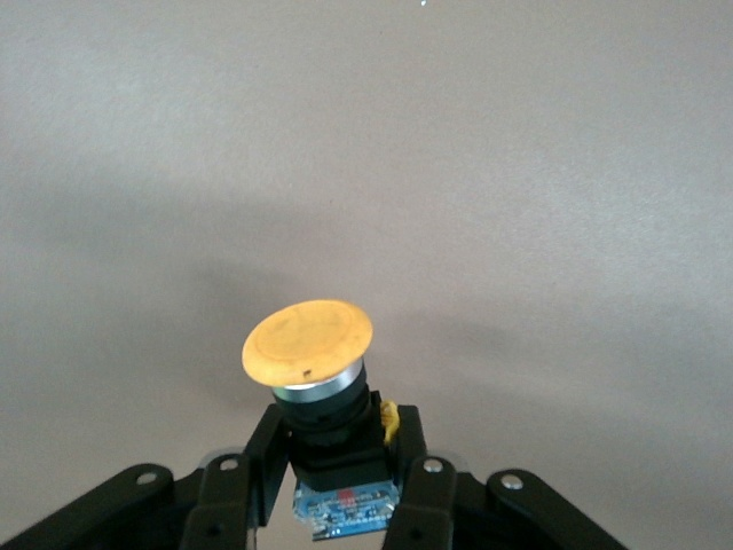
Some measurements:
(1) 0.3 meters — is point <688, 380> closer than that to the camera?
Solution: Yes
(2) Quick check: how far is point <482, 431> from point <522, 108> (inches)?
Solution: 6.7 inches
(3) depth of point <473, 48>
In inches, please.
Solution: 8.5 inches
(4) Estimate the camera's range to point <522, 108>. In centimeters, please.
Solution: 21.9 centimeters
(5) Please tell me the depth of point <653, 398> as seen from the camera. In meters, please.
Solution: 0.235 meters
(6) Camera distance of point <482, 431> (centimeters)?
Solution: 24.2 centimeters
